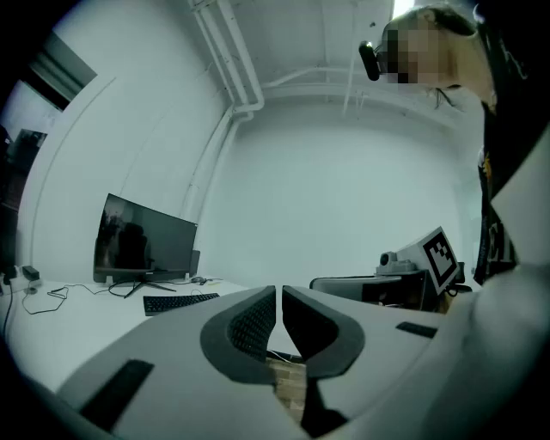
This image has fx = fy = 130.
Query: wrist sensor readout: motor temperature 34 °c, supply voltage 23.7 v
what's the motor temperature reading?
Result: 34 °c
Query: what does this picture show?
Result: a fisheye view from a gripper in a white room, with a monitor and keyboard on a white desk to the left and a person leaning in on the right.
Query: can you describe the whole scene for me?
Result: it's a white-walled room with pipes running along the wall and ceiling, seen through a wide fisheye lens. a dark monitor, a black keyboard and some cables sit on a white surface to the left, while a black-and-white square marker is on the right. a person in dark clothes with a blurred face is at the upper right, and the gripper's dark fingers are at the bottom center.
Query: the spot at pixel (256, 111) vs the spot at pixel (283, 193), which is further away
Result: the spot at pixel (256, 111)
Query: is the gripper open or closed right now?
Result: closed, or very nearly closed
